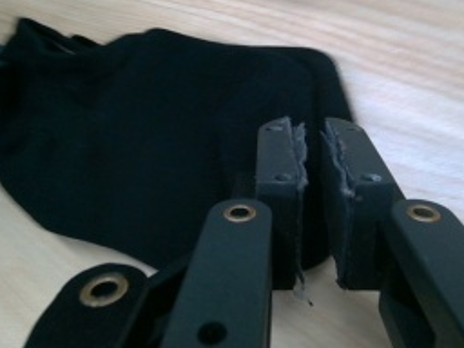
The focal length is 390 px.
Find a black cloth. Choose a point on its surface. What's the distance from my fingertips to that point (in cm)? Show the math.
Where the fingertips would meet: pixel (307, 160), depth ≈ 11.2 cm
Black cloth: pixel (131, 116), depth ≈ 16.4 cm
Forward = object depth - fingertip depth = 16.4 - 11.2 = 5.2 cm
Right of the fingertips ≈ -6.9 cm
Down from the fingertips ≈ -1.4 cm
Straight-line distance = sqrt(forward^2 + right^2 + down^2) = sqrt(5.2^2 + (-6.9)^2 + (-1.4)^2) = 8.8 cm
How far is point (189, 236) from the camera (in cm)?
12.8
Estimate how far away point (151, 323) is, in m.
0.058
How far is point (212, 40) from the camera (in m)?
0.180
